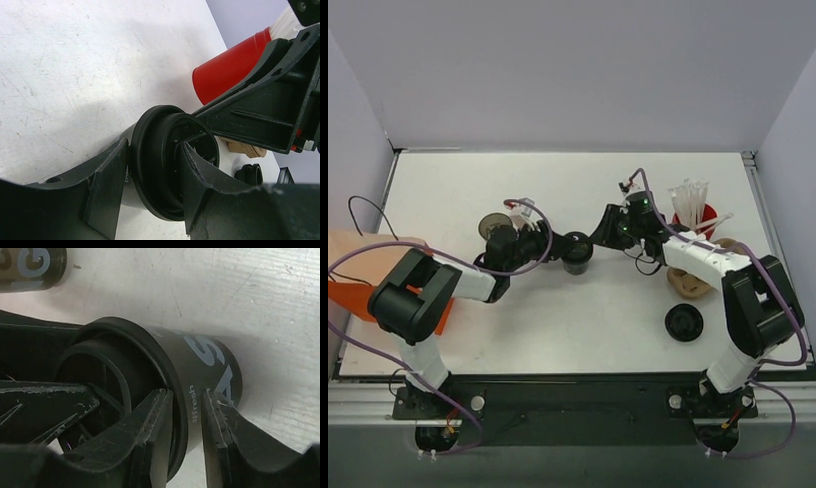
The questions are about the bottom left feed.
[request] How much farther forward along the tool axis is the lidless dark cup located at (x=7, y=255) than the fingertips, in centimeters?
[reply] About 14.4 cm.
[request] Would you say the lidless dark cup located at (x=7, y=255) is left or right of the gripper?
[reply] Left.
